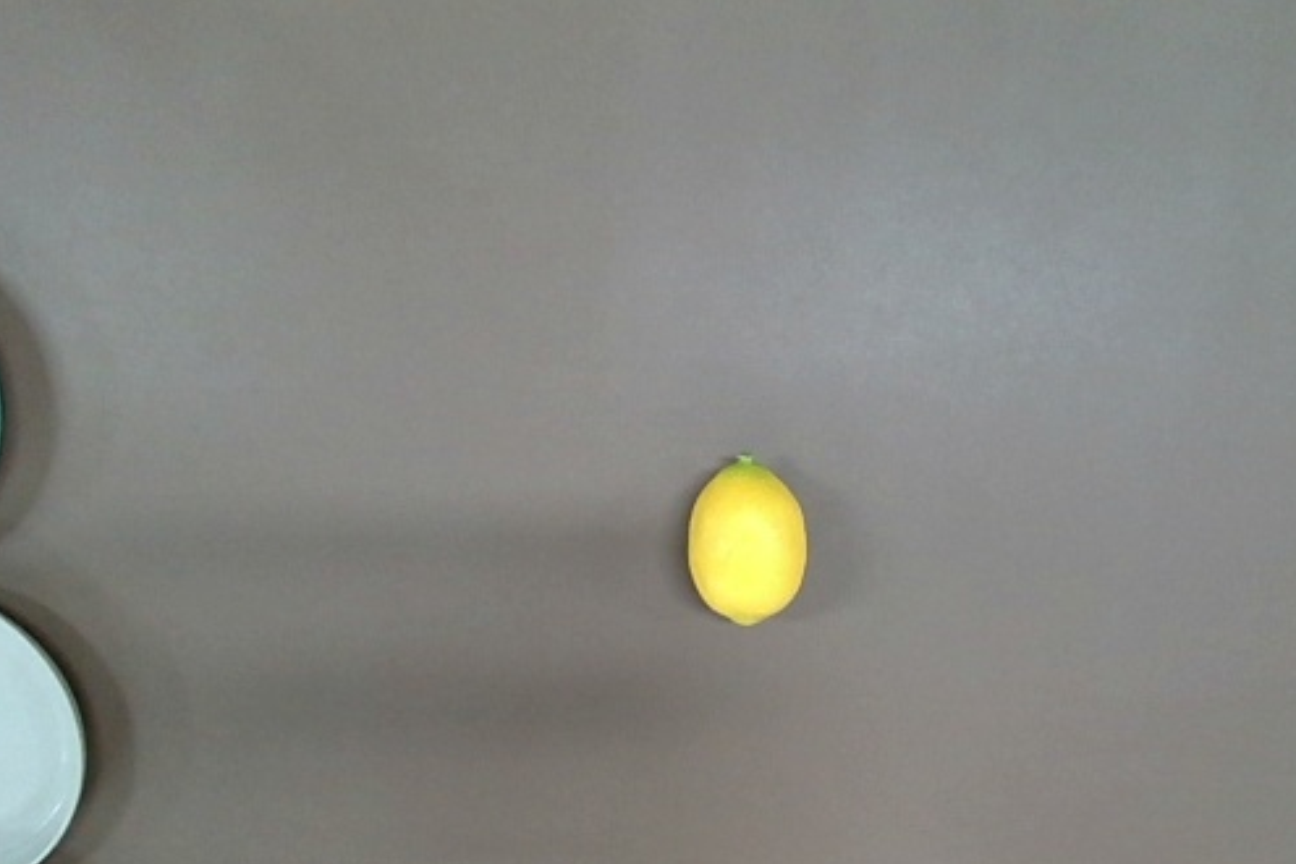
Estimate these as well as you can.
Operator: For a 0.1 m opening, is the lemon narrow enough?
Options: No | Yes
Robot: Yes
Operator: Please tell me the depth of the lemon as seen from the camera.
Options: 0.509 m | 0.285 m | 0.089 m | 0.159 m
Robot: 0.509 m
Operator: Give an estimate of the overall length of the lemon.
Options: 0.151 m | 0.087 m
Robot: 0.087 m
